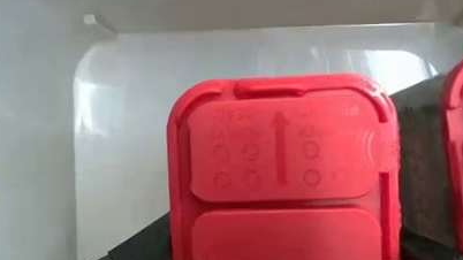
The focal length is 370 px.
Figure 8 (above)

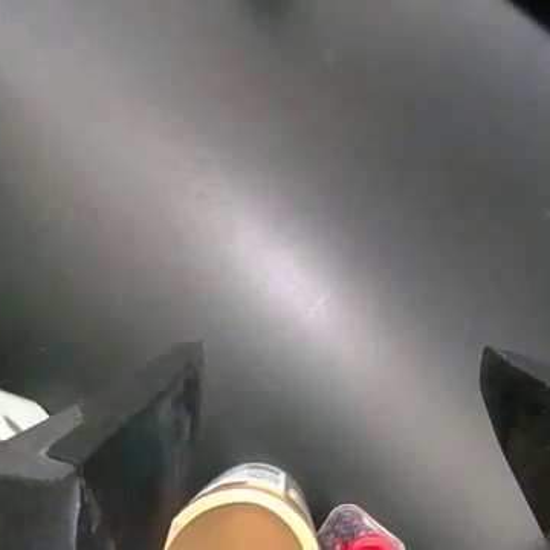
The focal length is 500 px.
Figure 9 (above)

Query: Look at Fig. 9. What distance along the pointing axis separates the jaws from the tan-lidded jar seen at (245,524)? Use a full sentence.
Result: Looking down the gripper's axis, the fingertips are behind the tan-lidded jar seen at (245,524) by 3.1 cm.
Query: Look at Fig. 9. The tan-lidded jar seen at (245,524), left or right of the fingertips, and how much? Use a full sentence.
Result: In the left-right direction, the tan-lidded jar seen at (245,524) is displaced from the claw by 3.1 cm to the left.
